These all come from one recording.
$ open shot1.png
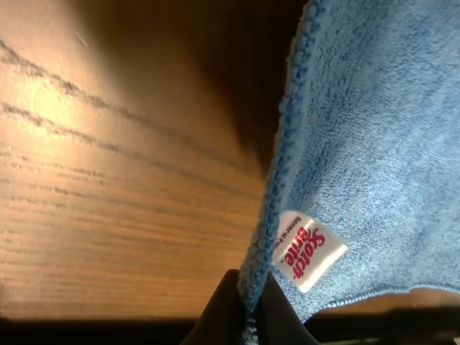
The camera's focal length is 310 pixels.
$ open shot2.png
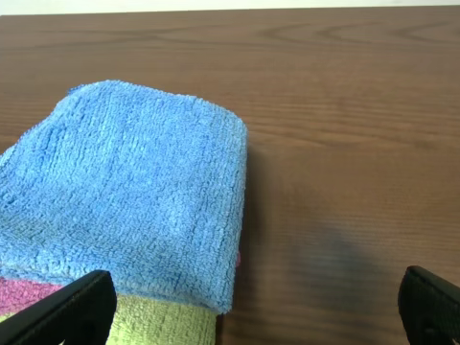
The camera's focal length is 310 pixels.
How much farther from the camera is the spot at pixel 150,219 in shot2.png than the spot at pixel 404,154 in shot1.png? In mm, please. 61 mm.
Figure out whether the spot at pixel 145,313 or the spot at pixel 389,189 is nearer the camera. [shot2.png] The spot at pixel 145,313.
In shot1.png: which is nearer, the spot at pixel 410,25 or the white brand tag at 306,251 The spot at pixel 410,25.
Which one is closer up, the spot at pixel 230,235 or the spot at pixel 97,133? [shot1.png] The spot at pixel 97,133.
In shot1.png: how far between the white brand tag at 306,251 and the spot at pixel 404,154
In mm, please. Around 52 mm.
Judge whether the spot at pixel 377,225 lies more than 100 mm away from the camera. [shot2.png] Yes.
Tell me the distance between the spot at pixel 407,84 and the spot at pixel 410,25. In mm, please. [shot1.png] Around 18 mm.
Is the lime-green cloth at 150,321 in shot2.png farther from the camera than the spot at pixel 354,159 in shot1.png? Yes.
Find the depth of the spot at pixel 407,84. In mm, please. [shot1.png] Around 96 mm.
